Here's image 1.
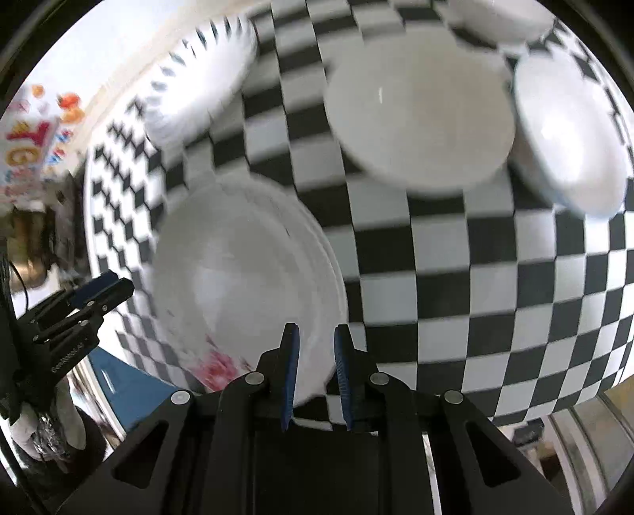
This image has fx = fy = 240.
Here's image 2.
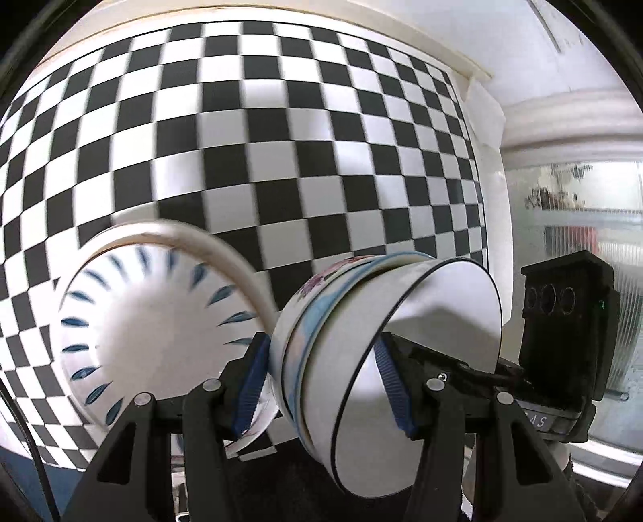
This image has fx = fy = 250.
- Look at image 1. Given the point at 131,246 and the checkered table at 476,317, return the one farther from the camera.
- I'd go with the point at 131,246.
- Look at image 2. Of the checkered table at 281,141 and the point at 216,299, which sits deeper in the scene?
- Farther: the checkered table at 281,141
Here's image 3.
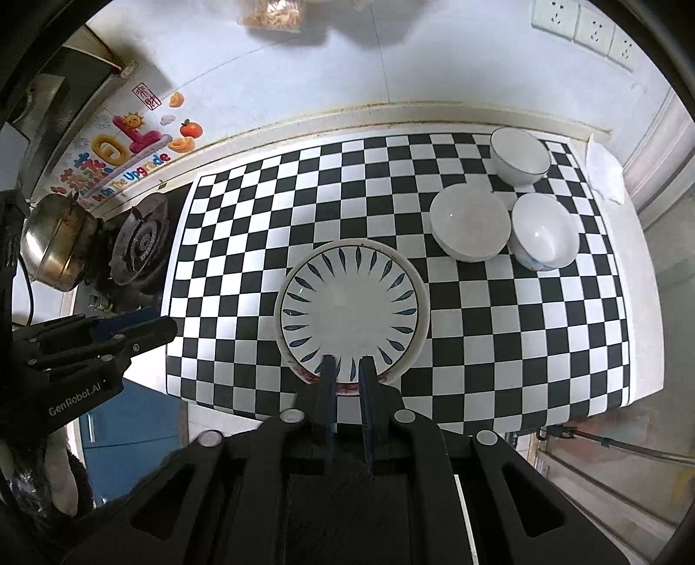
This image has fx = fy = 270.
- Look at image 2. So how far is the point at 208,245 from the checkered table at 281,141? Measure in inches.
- Close to 4.8 inches.
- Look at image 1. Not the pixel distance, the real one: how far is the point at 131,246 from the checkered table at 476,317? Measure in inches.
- That's roughly 16.6 inches.
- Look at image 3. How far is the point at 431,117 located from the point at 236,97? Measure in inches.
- Best guess: 15.2 inches.
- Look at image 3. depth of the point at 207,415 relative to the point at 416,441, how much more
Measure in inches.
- Around 45.1 inches, I think.
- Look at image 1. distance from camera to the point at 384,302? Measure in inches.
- The depth is 7.1 inches.
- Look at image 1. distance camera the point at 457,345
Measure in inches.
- 6.5 inches.
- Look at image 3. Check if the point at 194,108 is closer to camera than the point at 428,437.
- no
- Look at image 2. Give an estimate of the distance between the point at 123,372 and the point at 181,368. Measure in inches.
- They're about 2.2 inches apart.
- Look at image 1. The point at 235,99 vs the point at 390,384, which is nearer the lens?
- The nearer one is the point at 390,384.
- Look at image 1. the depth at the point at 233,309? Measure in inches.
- About 8.8 inches.
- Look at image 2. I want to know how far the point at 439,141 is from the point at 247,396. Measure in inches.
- About 14.6 inches.
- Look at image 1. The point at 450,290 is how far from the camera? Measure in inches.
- I'd estimate 6.4 inches.
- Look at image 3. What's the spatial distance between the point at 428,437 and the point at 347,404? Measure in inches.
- Best guess: 11.7 inches.
